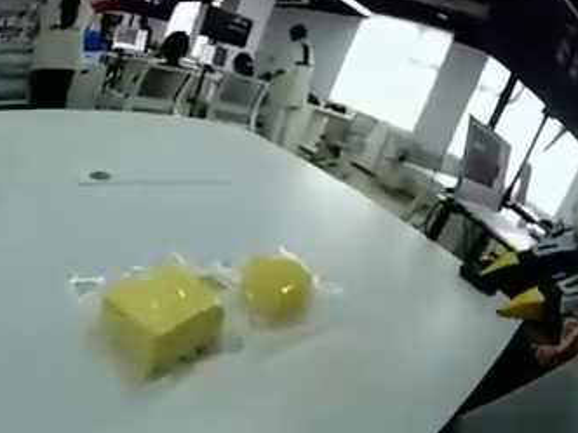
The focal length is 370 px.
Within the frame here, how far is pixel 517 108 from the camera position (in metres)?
4.07

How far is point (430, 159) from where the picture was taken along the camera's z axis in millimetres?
4782

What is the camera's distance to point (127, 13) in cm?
270.9

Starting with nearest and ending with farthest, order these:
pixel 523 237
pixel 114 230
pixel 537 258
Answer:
pixel 537 258 → pixel 114 230 → pixel 523 237

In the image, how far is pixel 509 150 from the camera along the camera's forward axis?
1.07 m

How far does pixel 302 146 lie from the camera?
16.558 ft

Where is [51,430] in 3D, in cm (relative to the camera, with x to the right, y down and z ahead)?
(-16.2, 13.2, 17.6)

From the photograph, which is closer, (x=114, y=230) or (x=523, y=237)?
(x=114, y=230)

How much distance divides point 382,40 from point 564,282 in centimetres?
585.8

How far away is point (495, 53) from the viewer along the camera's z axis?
29.75 inches

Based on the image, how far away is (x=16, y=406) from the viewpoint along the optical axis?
0.585 feet

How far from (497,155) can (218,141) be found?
841 millimetres

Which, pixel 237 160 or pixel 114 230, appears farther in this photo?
pixel 237 160

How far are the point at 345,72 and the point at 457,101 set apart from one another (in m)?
1.86

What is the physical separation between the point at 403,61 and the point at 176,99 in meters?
3.76

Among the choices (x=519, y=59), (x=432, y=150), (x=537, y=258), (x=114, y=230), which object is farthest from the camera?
(x=432, y=150)

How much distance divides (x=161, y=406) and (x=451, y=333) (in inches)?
16.52

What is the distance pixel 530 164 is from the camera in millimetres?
1679

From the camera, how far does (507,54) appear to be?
75.9cm

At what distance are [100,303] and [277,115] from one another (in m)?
3.56

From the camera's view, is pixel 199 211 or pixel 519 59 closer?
pixel 199 211

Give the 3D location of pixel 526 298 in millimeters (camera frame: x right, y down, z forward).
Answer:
(225, 66, 291)

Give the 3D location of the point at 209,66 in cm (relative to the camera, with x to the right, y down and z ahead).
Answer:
(-79.4, -156.7, 351.9)
